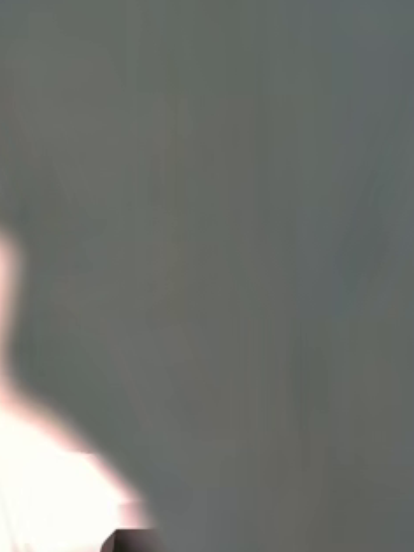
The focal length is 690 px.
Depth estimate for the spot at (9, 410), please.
0.211 m.

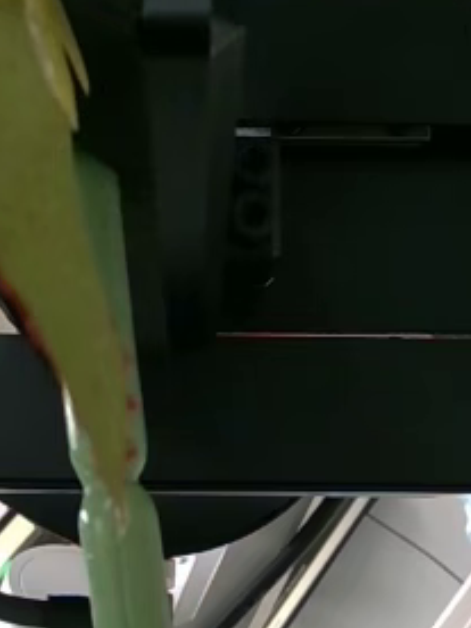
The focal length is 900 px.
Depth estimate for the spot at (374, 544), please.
2.281 m.

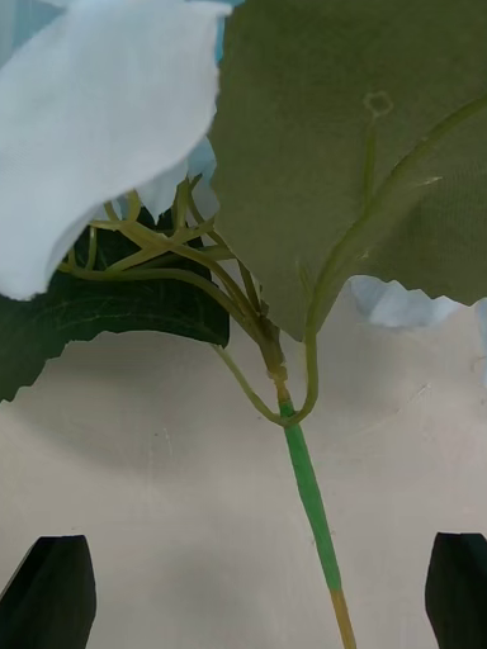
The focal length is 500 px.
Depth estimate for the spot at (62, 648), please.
0.095 m.

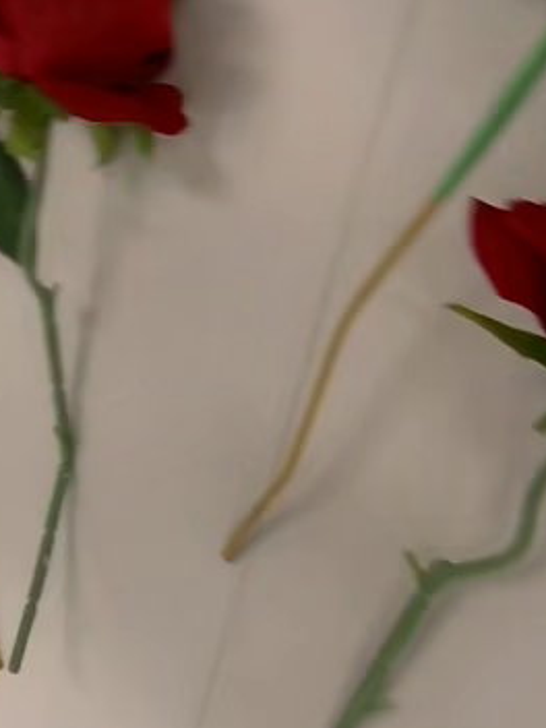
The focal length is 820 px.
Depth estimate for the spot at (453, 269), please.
0.225 m.

